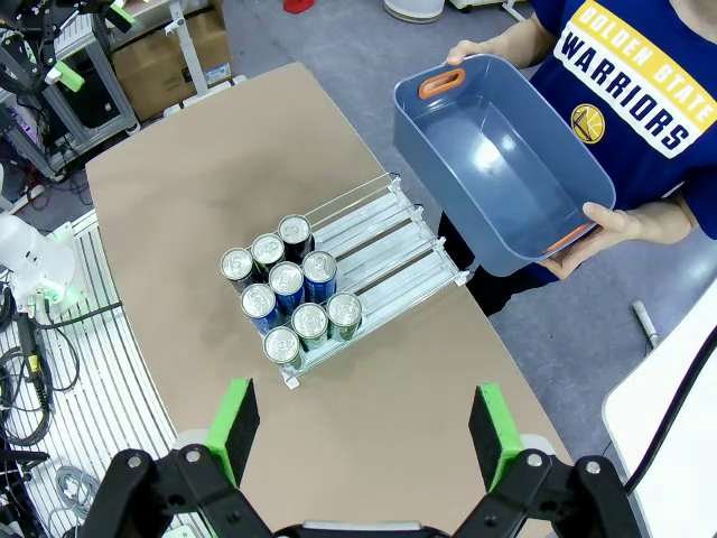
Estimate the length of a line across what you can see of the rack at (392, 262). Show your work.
Actual size ≈ 26.1 cm
Opposite edges: (306, 214), (377, 328)
Size in pixels = √((377 − 306)² + (328 − 214)²) = 134 px
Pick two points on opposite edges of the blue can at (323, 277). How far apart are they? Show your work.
Actual size ≈ 4.4 cm
Opposite edges: (305, 277), (335, 277)
Size in pixels = 335 − 305 = 30 px
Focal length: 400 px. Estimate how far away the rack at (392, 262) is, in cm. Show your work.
Depth = focal length × actual size ÷ size in pixels = 400 × 26.1 ÷ 134 = 77.9 cm
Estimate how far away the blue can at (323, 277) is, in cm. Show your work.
Depth = focal length × actual size ÷ size in pixels = 400 × 4.4 ÷ 30 = 58.7 cm
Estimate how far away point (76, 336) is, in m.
0.791
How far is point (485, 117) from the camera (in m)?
0.583
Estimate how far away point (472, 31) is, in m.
2.211
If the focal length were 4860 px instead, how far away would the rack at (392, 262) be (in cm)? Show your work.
Depth = focal length × actual size ÷ size in pixels = 4860 × 26.1 ÷ 134 = 946.6 cm
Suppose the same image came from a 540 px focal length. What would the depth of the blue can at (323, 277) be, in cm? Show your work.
Depth = focal length × actual size ÷ size in pixels = 540 × 4.4 ÷ 30 = 79.2 cm
